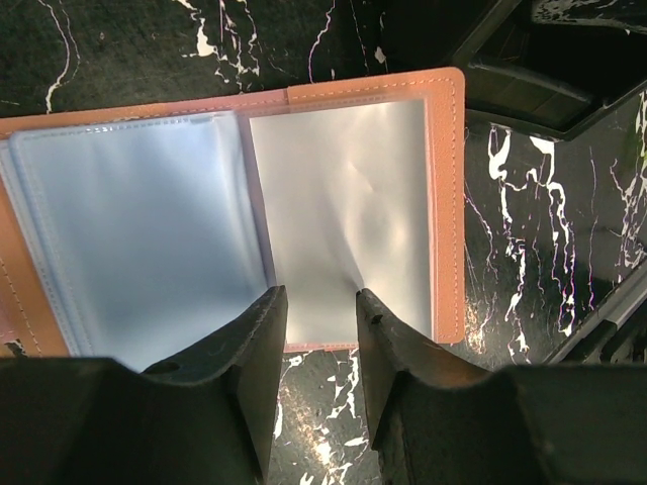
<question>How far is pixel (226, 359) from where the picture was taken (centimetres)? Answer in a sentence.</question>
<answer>The depth of pixel (226, 359) is 8.0 cm.</answer>
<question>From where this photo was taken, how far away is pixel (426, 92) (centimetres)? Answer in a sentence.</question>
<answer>In camera coordinates, pixel (426, 92) has a depth of 12.7 cm.</answer>
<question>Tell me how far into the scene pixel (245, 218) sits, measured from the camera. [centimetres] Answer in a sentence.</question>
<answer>The photo places pixel (245, 218) at a depth of 14.5 cm.</answer>
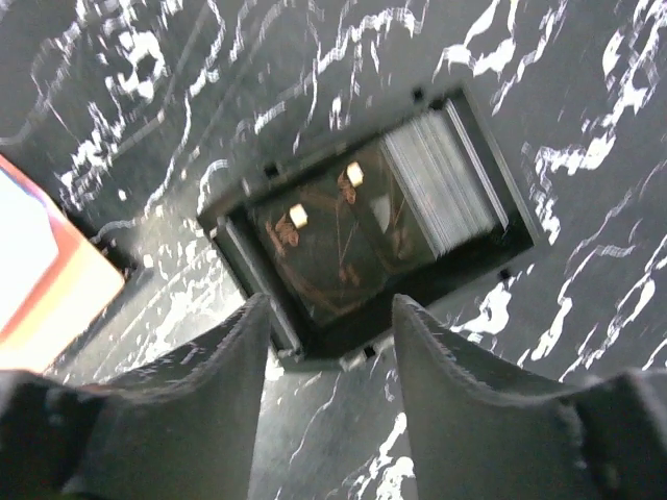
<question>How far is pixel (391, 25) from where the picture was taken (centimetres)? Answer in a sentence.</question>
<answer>The depth of pixel (391, 25) is 29.0 cm.</answer>
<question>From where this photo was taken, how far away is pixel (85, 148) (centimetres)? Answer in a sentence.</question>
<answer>In camera coordinates, pixel (85, 148) has a depth of 27.5 cm.</answer>
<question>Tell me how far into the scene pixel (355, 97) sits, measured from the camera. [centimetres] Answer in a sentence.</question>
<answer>The photo places pixel (355, 97) at a depth of 29.1 cm.</answer>
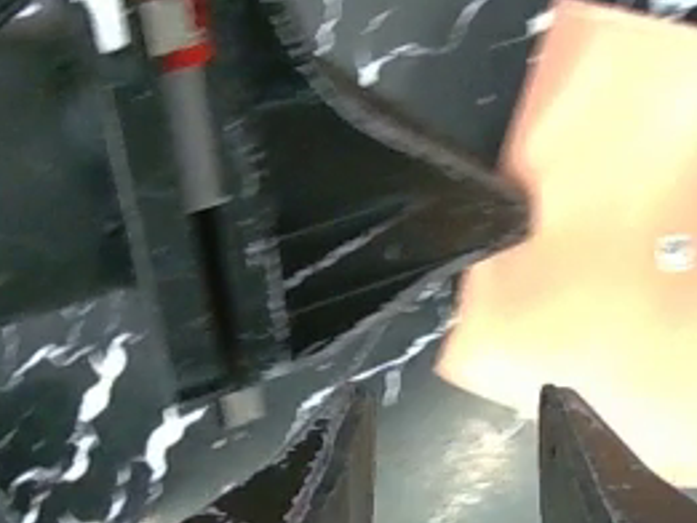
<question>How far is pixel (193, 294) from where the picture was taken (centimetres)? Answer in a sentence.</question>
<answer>The depth of pixel (193, 294) is 20.0 cm.</answer>
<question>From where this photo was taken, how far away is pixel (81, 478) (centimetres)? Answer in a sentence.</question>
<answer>In camera coordinates, pixel (81, 478) has a depth of 37.9 cm.</answer>
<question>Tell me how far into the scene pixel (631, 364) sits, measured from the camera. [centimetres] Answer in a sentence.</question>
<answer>The photo places pixel (631, 364) at a depth of 25.0 cm.</answer>
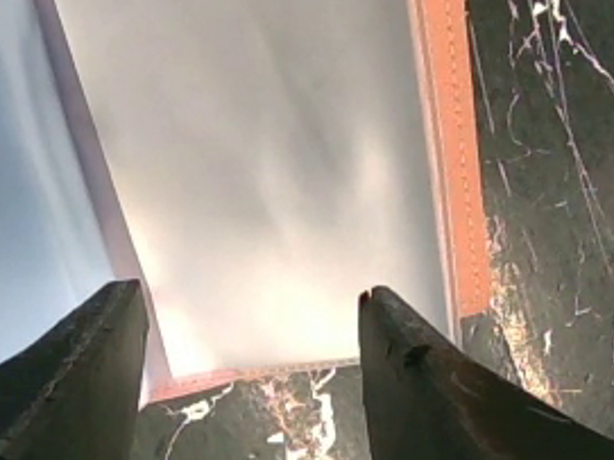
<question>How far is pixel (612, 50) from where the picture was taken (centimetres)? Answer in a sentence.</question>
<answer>The depth of pixel (612, 50) is 22.8 cm.</answer>
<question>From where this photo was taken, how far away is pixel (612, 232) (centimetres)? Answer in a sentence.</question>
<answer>In camera coordinates, pixel (612, 232) has a depth of 25.5 cm.</answer>
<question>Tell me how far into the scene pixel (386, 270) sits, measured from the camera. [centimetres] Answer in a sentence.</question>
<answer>The photo places pixel (386, 270) at a depth of 16.1 cm.</answer>
